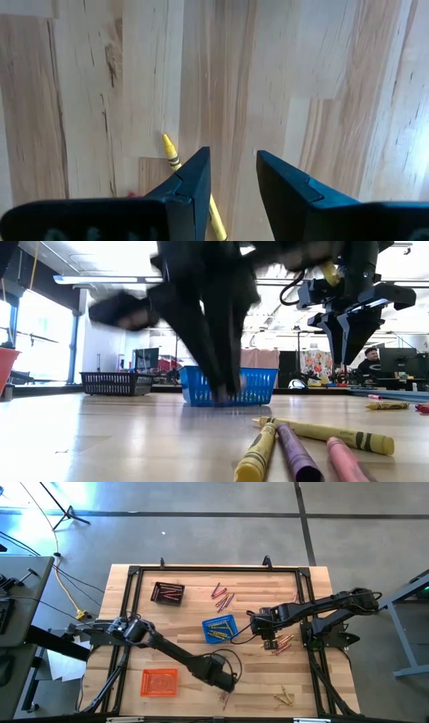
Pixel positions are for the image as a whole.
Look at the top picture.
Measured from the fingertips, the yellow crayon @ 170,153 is 8.0 centimeters away.
